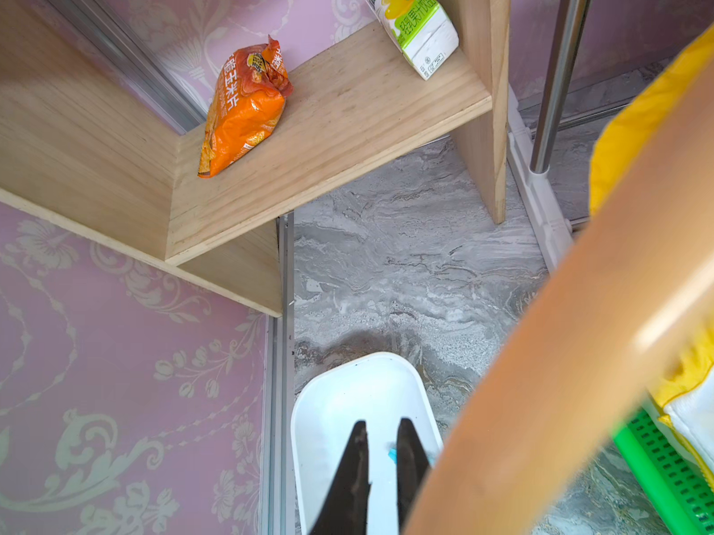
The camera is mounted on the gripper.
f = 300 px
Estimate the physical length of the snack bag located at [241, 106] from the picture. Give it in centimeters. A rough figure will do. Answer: 17 cm
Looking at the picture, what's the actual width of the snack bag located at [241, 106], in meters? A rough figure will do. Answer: 0.08 m
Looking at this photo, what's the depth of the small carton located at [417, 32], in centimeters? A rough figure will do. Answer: 26 cm
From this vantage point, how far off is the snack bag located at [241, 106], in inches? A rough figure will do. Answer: 12 in
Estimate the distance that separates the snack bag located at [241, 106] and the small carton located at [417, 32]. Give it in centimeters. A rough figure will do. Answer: 18 cm
